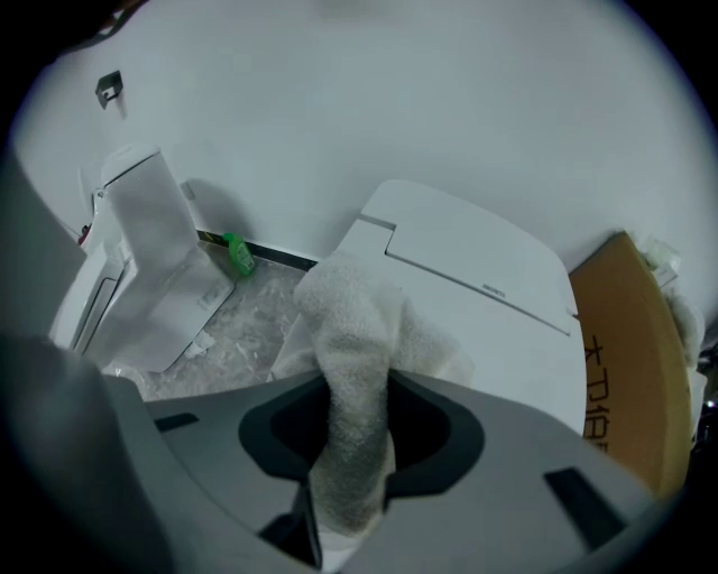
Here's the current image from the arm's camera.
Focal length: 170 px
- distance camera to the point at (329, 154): 334 mm
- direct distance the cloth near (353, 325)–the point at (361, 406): 48 mm
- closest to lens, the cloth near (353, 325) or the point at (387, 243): The cloth near (353, 325)
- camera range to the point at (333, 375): 90 mm
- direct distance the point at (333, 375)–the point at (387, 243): 146 mm
